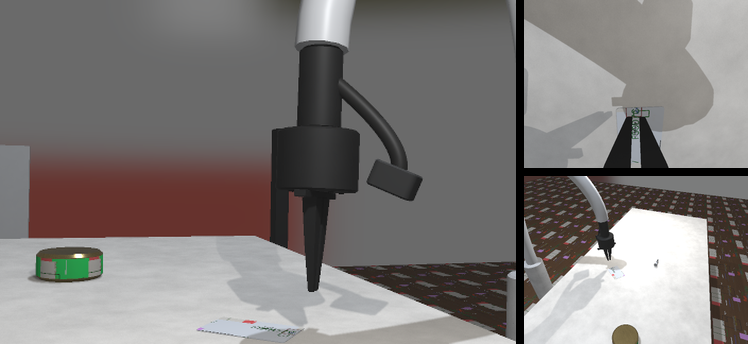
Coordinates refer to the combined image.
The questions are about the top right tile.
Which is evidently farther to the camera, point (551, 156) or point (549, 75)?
point (551, 156)

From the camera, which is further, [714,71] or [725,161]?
[725,161]

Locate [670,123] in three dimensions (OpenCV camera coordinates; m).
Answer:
(0.041, 0.047, 0.158)

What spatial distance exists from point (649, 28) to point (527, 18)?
0.337 feet

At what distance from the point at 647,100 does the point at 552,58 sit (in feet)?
0.33

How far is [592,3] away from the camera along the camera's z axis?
10.8 centimetres

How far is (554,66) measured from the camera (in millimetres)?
124

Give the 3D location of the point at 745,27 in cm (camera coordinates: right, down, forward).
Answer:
(10.2, -5.3, 12.3)

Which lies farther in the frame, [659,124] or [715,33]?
[659,124]

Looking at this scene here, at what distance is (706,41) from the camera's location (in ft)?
0.41

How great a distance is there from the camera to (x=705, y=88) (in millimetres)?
144

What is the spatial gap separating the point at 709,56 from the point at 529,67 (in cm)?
17.4

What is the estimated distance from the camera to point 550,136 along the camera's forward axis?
0.15 m

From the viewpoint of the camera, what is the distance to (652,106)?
14.8 centimetres

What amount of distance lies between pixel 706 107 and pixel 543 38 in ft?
0.59

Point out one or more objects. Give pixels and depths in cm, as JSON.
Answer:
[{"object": "card", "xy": [653, 121], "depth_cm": 15.4}]

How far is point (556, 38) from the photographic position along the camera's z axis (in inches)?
4.55

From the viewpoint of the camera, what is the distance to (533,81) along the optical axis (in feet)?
0.42
